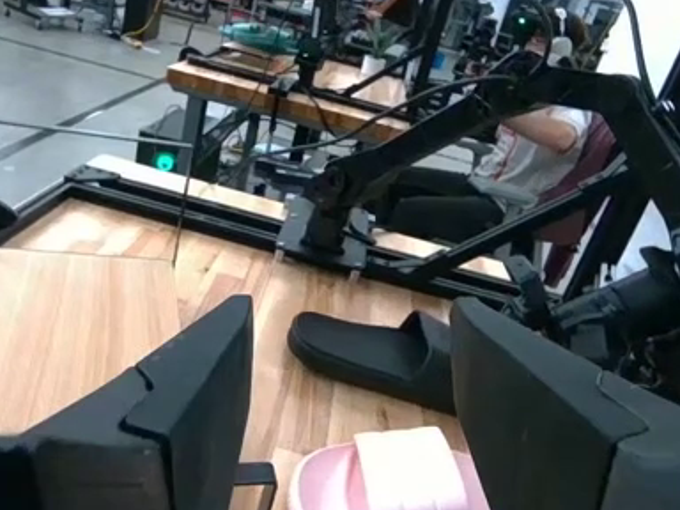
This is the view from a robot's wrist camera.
Which of the gripper's sides, left or right, faces away from the pink slide from the wrist camera's view?

left

From the wrist camera's view, which side of the pink slide faces toward the gripper: right or left?

left

